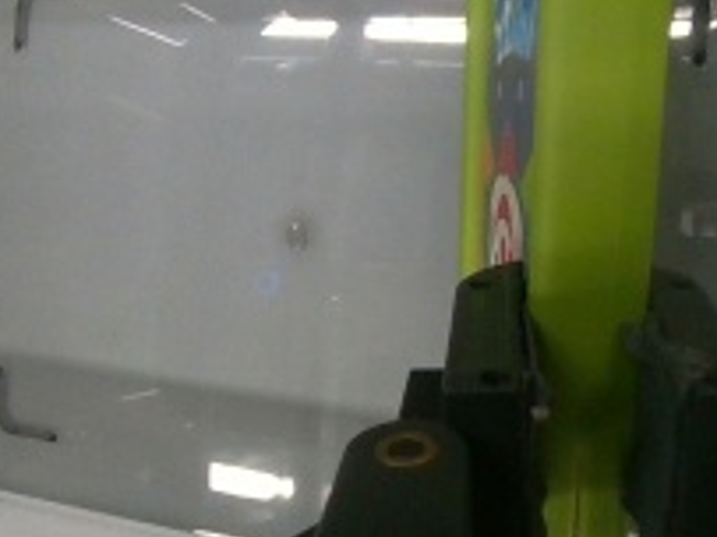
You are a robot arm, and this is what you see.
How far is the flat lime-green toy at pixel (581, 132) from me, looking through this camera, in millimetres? 78 millimetres
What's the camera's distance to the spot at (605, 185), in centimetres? 8 centimetres
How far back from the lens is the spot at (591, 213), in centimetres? 8 centimetres
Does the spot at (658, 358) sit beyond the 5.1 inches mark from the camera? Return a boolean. False
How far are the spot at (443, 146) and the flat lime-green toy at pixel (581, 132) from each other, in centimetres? 10 centimetres
